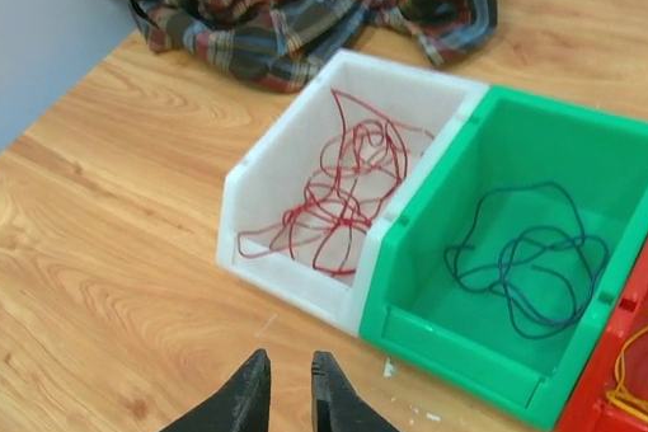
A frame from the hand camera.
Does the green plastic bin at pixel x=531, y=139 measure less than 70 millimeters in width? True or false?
false

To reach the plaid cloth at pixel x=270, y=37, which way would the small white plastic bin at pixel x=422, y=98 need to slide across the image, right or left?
left

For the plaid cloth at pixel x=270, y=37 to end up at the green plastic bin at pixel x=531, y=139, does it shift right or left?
right

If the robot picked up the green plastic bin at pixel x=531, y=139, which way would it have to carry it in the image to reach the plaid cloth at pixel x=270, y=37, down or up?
up

